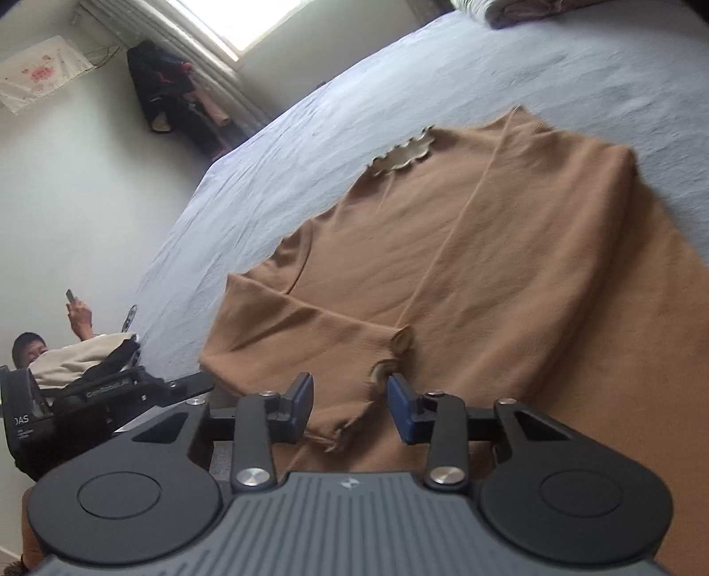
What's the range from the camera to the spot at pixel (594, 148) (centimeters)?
16.3 centimeters
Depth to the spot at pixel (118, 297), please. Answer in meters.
1.538 meters
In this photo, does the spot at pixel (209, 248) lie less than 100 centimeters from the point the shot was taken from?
yes
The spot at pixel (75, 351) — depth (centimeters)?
53.2 centimeters
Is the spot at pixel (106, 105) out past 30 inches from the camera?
yes
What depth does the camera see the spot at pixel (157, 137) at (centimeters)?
193.5 centimeters
